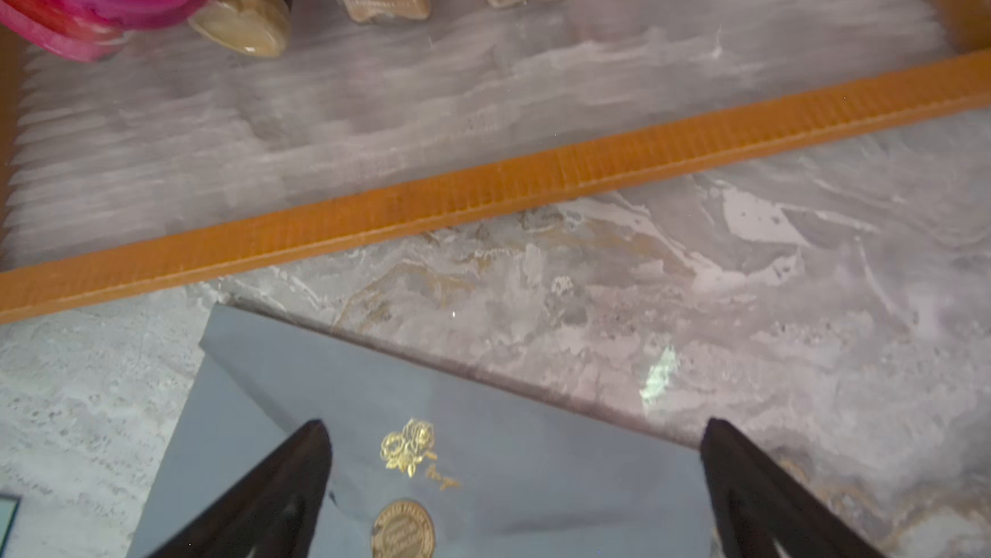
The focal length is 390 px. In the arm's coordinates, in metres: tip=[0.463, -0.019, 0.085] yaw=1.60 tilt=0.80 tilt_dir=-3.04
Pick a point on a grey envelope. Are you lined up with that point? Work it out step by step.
Grey envelope: at (377, 379)
Where the gripper would land if it went straight down: (524, 414)
Gap right in the image ≈ -0.062 m
Gap up in the image ≈ 0.012 m
Image right, in the arm's axes = (cos(yaw), sin(yaw)) = (cos(1.60), sin(1.60)) = (-0.029, 1.000)
Image up, in the arm's axes = (-sin(yaw), cos(yaw)) = (-1.000, -0.029)
Move = gap right × image right + gap up × image up = -0.062 × (-0.029, 1.000) + 0.012 × (-1.000, -0.029) = (-0.010, -0.062) m
Target = tip + move = (0.463, -0.019) + (-0.010, -0.062) = (0.453, -0.081) m
Distance to move = √((-0.010)² + (-0.062)²) = 0.063 m
Lined up (within 0.02 m)? 0.063 ≥ 0.02, so no
